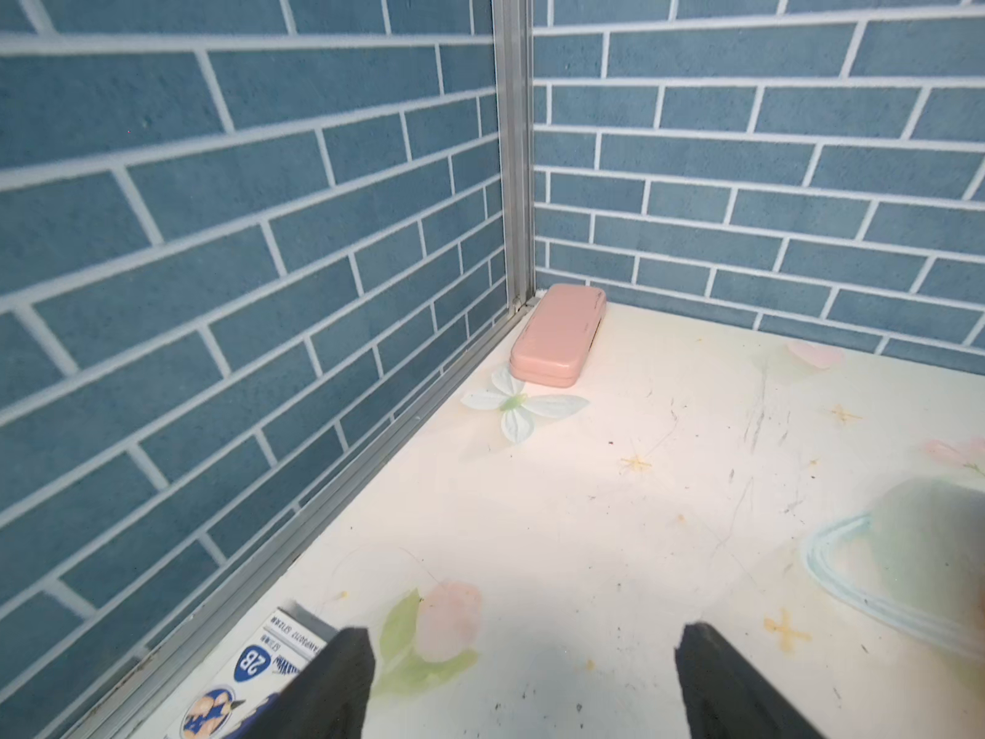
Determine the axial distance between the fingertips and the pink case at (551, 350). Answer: about 31.4 cm
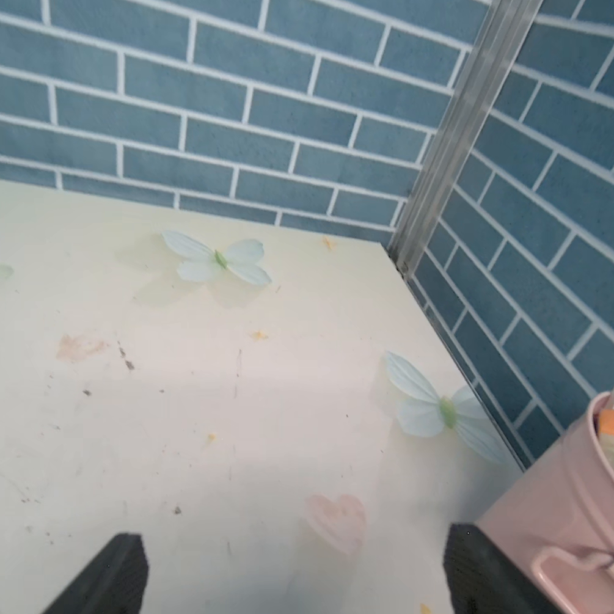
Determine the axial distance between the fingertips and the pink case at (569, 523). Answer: about 5.0 cm
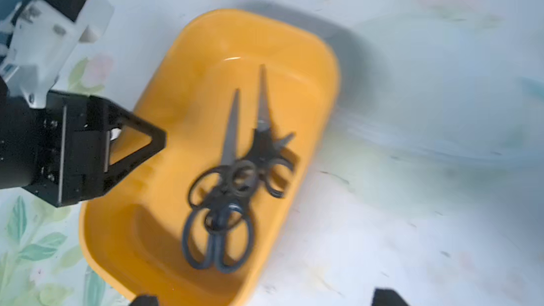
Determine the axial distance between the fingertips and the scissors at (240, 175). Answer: about 20.0 cm
